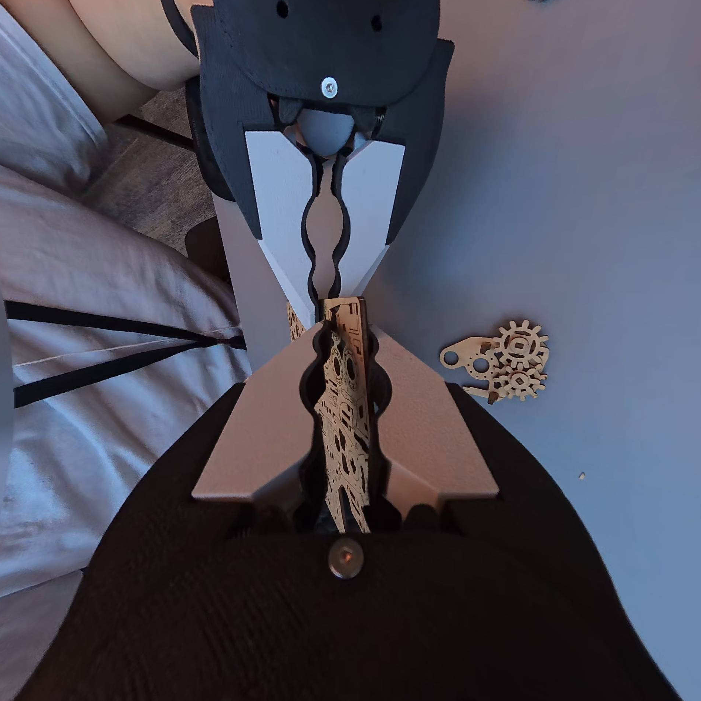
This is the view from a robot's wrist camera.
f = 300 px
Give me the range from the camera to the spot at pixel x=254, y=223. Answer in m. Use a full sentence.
Seen from the camera, the spot at pixel x=254, y=223 lies at a depth of 0.131m.

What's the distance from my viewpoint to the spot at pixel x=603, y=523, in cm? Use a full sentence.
Measured from the camera, the spot at pixel x=603, y=523 is 18.2cm away.

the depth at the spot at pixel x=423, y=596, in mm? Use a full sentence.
The spot at pixel x=423, y=596 appears at a camera distance of 46mm.

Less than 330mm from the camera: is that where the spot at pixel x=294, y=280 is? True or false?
true

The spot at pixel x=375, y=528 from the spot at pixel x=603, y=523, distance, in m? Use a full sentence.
The actual distance between the spot at pixel x=375, y=528 and the spot at pixel x=603, y=523 is close to 0.155m.

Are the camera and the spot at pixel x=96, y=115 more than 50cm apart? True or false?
false

